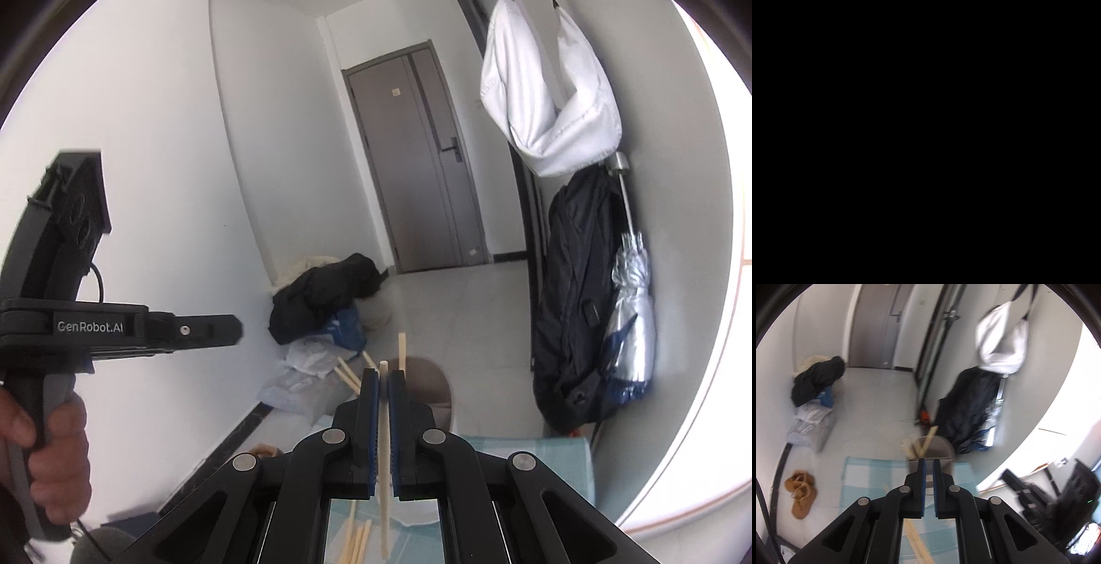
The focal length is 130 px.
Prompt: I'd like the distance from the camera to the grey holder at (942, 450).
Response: ~31.8 cm

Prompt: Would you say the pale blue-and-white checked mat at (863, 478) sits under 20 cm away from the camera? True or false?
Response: false

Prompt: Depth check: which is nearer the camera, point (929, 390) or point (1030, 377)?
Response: point (1030, 377)

